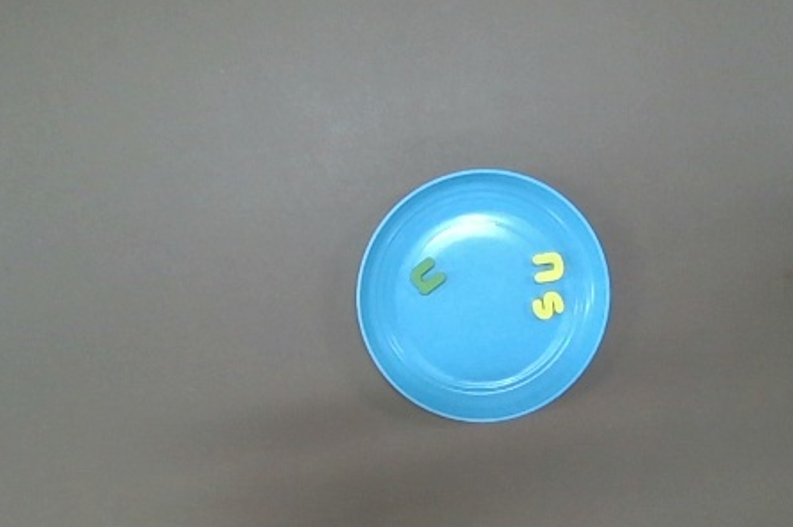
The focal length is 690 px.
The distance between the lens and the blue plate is 21.8 inches.
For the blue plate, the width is 7.7 inches.
